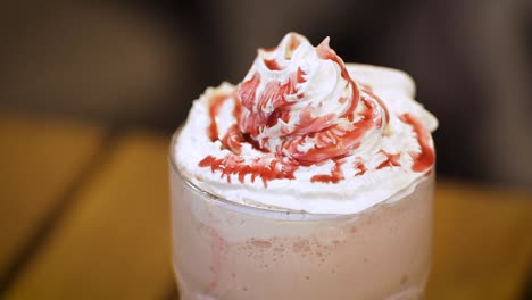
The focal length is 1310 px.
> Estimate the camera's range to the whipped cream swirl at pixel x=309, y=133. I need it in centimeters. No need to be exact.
about 42 cm
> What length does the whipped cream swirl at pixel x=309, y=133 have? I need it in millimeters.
about 82 mm
